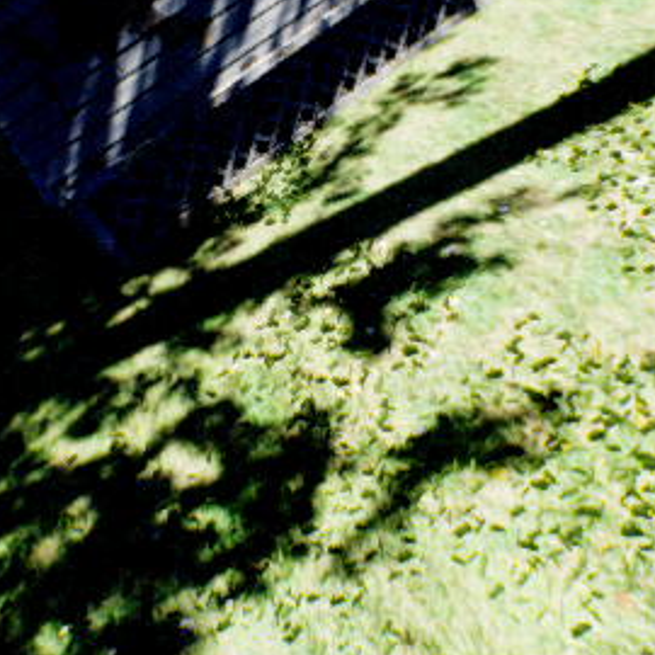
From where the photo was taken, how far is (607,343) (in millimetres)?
5051

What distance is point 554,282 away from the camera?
553cm

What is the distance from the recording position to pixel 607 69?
22.4 feet

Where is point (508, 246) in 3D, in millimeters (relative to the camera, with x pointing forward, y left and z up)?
(5927, -1360, 646)

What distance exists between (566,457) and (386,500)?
1.08 meters

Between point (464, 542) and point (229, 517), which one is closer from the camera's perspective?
point (464, 542)

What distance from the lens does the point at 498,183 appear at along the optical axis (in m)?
6.44

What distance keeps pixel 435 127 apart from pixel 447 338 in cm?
265

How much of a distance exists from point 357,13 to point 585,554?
226 inches

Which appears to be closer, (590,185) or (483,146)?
(590,185)

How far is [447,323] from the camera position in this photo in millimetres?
5682

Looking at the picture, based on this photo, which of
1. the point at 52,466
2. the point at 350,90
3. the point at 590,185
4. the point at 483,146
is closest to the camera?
the point at 590,185

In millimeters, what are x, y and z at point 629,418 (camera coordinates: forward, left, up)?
(4687, -1700, -463)

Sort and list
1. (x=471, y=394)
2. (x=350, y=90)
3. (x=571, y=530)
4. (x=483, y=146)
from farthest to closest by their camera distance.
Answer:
(x=350, y=90) > (x=483, y=146) > (x=471, y=394) > (x=571, y=530)

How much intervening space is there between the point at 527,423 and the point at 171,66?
14.9 ft

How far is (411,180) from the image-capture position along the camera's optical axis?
22.8ft

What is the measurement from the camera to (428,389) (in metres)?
5.39

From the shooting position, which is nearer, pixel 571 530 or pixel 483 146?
pixel 571 530

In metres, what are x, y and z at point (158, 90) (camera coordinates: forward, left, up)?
(7.07, 1.61, 2.26)

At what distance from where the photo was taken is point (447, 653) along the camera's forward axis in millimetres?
4321

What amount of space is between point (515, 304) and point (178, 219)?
3839mm

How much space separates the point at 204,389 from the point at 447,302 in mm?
2005

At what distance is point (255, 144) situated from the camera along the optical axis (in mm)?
7968
